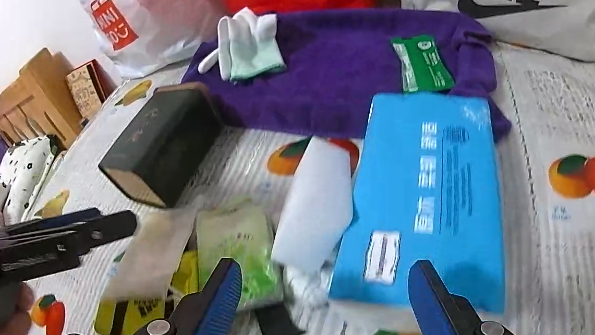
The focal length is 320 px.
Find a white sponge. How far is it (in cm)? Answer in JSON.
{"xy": [318, 203], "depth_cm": 17.5}
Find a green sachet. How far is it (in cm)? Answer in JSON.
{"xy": [420, 65], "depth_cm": 32.7}
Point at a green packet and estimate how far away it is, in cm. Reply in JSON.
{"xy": [235, 250], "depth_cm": 20.3}
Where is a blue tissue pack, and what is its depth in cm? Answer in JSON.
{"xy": [428, 203], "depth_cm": 16.2}
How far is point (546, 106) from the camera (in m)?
0.263
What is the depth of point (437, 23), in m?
0.353
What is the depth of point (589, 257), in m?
0.168
